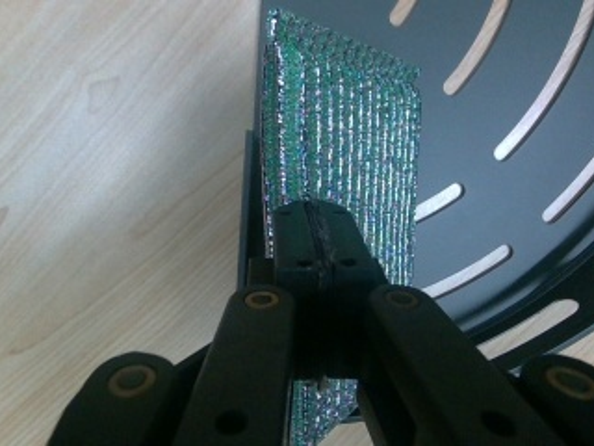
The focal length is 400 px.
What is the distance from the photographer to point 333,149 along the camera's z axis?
0.139 metres

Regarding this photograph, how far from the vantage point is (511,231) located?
8.07 inches

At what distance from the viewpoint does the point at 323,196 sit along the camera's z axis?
0.139 m

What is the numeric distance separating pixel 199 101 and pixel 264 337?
0.492ft

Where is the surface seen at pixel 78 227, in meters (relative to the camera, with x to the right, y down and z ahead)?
(-0.108, 0.002, 0.192)

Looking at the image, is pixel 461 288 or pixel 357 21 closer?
pixel 357 21

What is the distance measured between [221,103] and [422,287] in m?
0.134

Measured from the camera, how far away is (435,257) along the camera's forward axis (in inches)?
8.08

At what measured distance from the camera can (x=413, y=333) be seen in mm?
66

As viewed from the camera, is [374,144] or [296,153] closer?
[296,153]

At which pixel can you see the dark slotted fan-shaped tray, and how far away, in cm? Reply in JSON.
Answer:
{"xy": [546, 112], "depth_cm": 19.8}

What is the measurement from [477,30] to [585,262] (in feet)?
0.406

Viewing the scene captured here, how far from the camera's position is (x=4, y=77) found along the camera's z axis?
0.180 meters

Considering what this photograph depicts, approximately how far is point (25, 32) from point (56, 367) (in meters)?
0.165

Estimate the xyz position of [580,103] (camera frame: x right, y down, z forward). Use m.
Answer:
(0.134, -0.057, 0.198)

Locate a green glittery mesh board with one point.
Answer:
(342, 155)

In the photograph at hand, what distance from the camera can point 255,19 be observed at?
0.603 ft

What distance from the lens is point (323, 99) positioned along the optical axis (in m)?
0.134

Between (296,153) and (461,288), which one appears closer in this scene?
(296,153)
